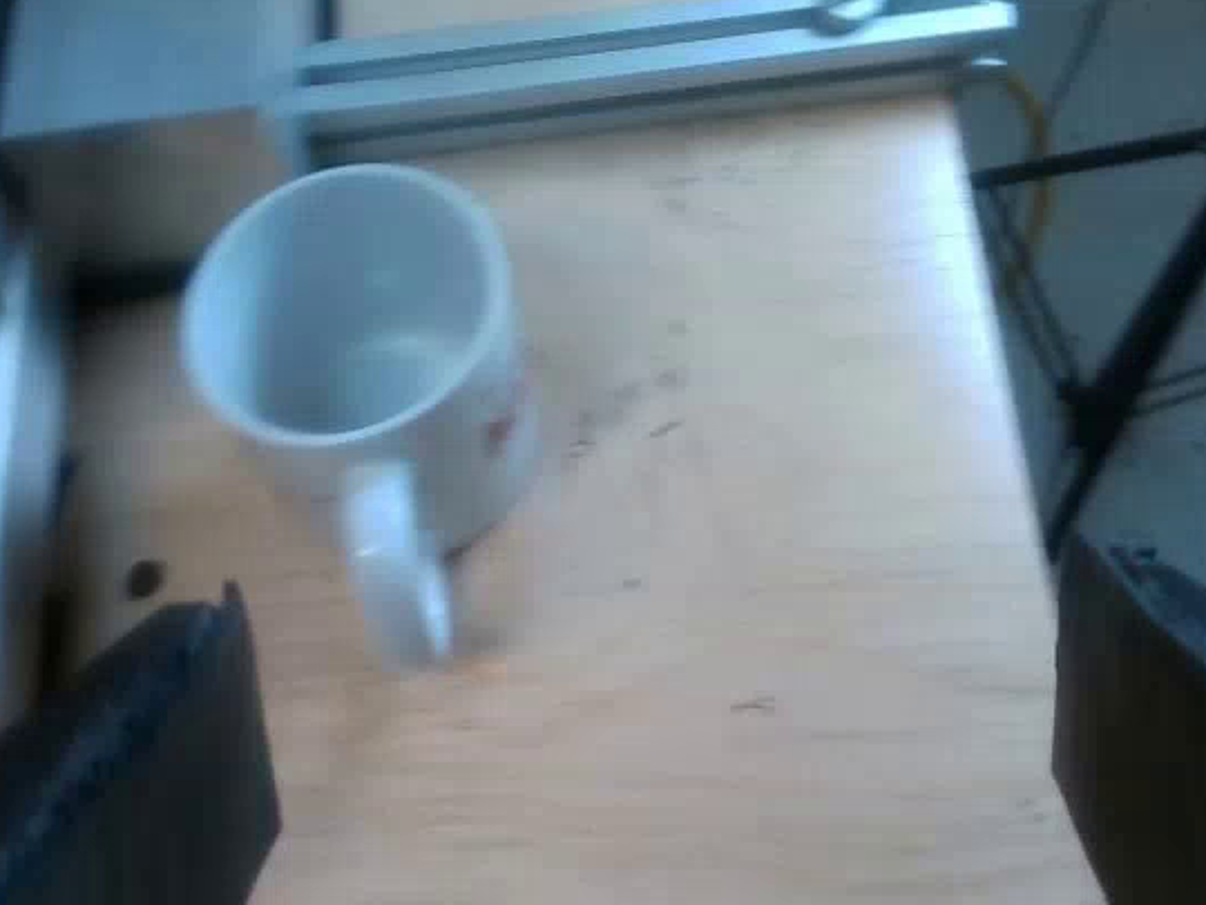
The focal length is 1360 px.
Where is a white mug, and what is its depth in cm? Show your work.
Location: (358, 313)
Edge pixels: (265, 197), (498, 519)
Apparent span = sqrt((498 - 265)^2 + (519 - 197)^2) = 397 px
True span ≈ 11.9 cm
Depth = focal length * true span / apparent span = 1360 * 11.9 / 397 = 40.8 cm
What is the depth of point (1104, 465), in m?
1.19
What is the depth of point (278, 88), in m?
0.43
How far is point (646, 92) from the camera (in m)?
0.47
